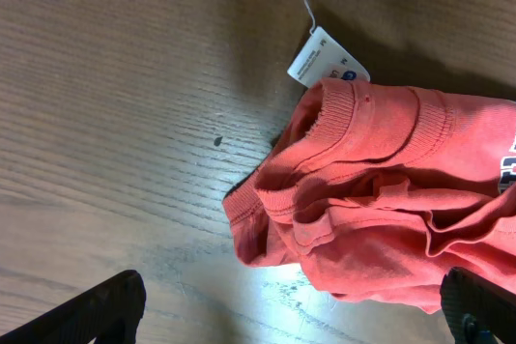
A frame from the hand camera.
> Could you tell me how far to the left or right the white label at (324,61) is from the fingers? Reply in plain English.
That's 1.7 cm right.
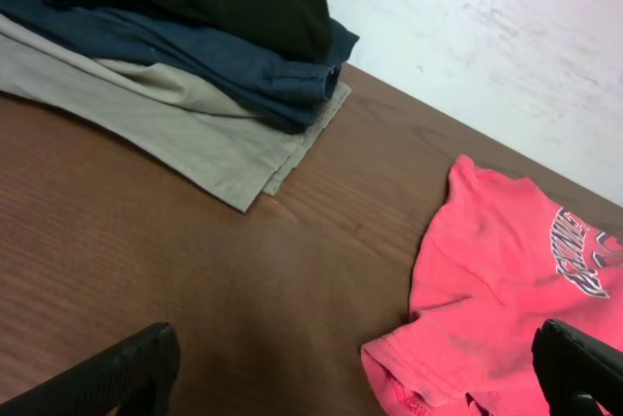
> Could you tell me how far to the left or right the navy garment at (279,87) is from the fingers? Reply in plain English.
That's 6.3 cm left.
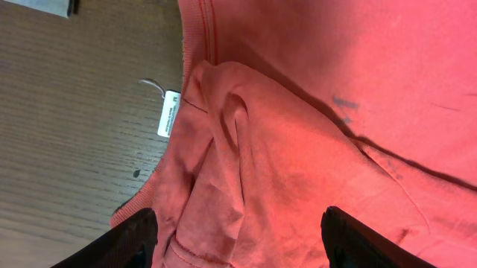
> Could you tell me how far to the left or right the white label at (173,96) is from the fingers? Reply in plain English.
That's 4.6 cm left.
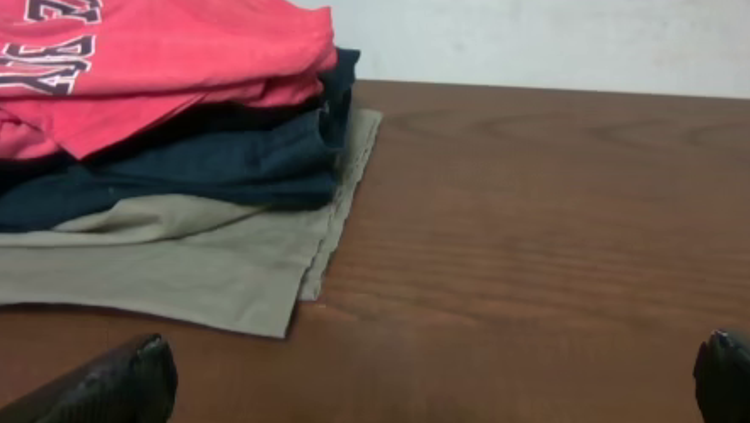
> Could you tell me how far to the left or right the navy garment at (248,167) is from the fingers? Reply in plain English.
That's 11.7 cm left.
